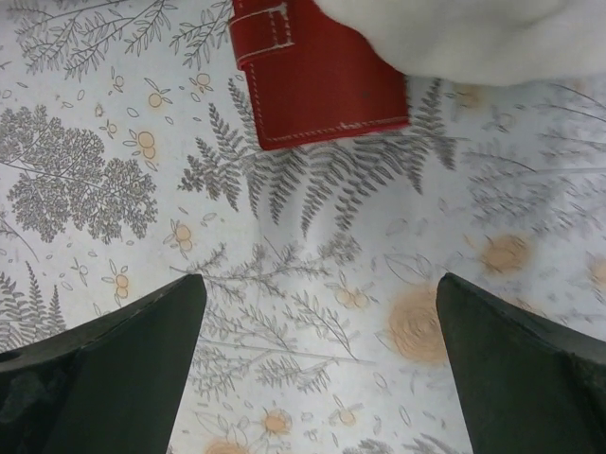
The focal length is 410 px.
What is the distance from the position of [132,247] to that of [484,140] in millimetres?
217

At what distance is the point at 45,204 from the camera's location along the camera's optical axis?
283 mm

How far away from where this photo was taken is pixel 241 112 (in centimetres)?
22.7

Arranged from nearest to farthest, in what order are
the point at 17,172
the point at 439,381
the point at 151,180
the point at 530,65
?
the point at 530,65
the point at 439,381
the point at 151,180
the point at 17,172

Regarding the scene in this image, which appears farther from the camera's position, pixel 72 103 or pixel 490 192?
pixel 72 103

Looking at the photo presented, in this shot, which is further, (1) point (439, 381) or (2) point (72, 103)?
(2) point (72, 103)

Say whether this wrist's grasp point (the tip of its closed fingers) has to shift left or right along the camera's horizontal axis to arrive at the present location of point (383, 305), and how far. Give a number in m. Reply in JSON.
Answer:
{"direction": "right", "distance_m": 0.039}

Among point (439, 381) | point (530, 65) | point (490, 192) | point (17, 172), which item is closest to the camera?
point (530, 65)

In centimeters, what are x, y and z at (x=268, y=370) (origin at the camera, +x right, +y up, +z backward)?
(-2.1, -8.9, -25.4)

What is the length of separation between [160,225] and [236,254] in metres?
0.05

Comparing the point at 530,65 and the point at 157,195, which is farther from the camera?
the point at 157,195

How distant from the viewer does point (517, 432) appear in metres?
0.09

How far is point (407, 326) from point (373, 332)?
0.064ft

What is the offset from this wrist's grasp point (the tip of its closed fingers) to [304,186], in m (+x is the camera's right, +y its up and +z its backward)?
(-0.005, 0.042, -0.076)

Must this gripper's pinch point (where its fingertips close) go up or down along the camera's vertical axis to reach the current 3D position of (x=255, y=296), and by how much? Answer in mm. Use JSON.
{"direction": "down", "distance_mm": 22}

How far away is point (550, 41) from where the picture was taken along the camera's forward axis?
155 millimetres

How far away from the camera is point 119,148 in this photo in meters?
0.26

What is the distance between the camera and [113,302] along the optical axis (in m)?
0.28

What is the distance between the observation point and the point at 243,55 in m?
0.19

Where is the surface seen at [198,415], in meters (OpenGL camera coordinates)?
(-0.071, -0.128, -0.278)

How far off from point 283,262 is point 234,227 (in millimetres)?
36

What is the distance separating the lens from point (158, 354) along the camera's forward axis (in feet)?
0.36

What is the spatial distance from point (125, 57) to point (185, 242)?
114 mm

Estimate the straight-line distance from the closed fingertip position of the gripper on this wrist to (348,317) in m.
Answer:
0.09

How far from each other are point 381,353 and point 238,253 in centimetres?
10.1

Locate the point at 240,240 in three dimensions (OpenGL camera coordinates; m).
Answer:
(-0.037, -0.008, -0.243)

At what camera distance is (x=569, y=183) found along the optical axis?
18.5cm
